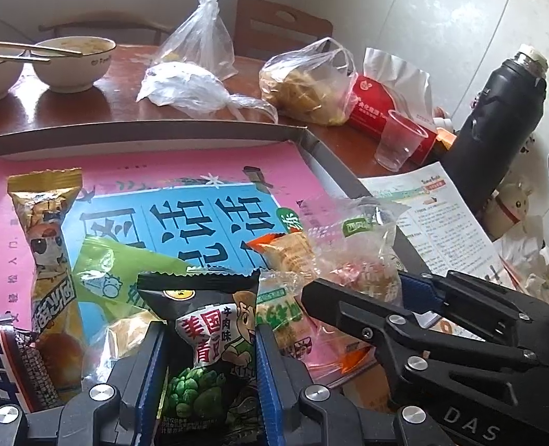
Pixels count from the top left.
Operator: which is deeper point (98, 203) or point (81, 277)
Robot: point (98, 203)
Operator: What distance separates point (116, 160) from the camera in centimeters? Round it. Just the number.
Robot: 23
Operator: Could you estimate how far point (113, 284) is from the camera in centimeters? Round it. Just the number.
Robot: 14
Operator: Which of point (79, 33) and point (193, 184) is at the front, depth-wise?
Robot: point (193, 184)
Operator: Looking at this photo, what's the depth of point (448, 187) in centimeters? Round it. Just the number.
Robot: 44
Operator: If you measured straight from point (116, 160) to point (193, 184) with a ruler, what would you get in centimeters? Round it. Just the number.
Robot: 7
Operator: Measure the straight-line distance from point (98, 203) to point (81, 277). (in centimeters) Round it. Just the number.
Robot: 8
